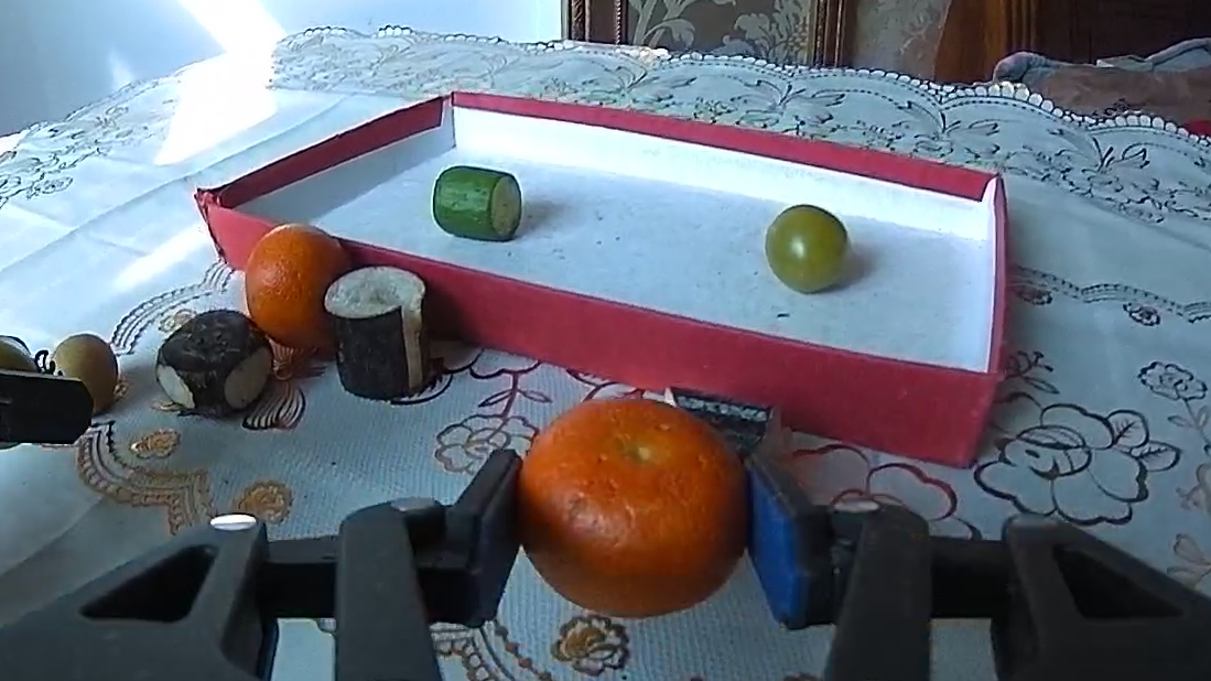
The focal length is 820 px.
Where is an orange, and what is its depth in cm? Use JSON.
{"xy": [634, 520], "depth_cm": 11.9}
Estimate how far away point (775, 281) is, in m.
0.333
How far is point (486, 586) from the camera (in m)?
0.100
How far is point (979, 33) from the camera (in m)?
1.151
